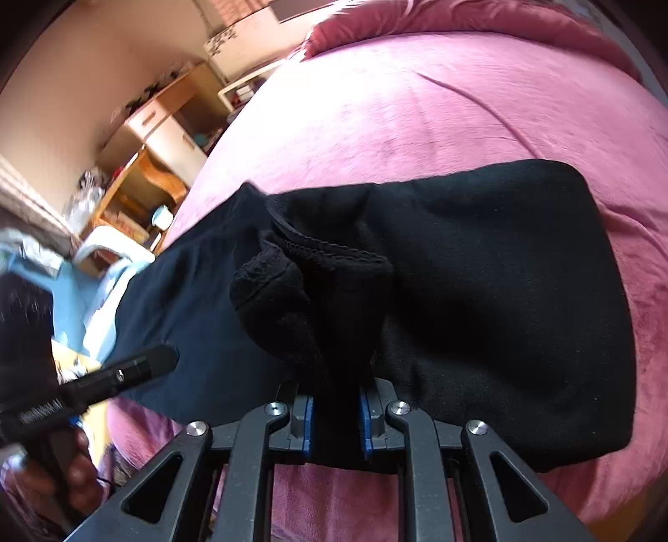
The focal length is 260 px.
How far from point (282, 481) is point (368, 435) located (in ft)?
0.444

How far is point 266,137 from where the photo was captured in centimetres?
37.1

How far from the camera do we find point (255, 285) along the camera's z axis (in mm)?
80

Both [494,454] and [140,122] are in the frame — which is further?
[140,122]

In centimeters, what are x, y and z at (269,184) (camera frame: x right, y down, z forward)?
(-7.6, -12.9, 28.9)

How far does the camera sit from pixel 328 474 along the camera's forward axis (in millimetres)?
144

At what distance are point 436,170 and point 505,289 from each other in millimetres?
142

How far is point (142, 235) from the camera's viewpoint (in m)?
1.129

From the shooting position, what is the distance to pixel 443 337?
0.381 ft

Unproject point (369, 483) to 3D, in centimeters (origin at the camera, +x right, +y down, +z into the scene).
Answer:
(2.5, 12.6, 13.2)

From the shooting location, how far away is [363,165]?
0.236 meters

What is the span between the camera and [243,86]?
4.050 ft

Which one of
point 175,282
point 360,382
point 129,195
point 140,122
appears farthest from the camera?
point 129,195

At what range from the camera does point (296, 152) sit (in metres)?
0.298

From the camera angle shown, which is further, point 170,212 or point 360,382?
point 170,212

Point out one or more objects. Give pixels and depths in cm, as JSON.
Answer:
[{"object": "pants", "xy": [501, 292], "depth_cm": 10.3}, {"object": "desk", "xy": [159, 125], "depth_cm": 99.8}]

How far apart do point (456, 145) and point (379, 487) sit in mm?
293

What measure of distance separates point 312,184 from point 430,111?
177 millimetres
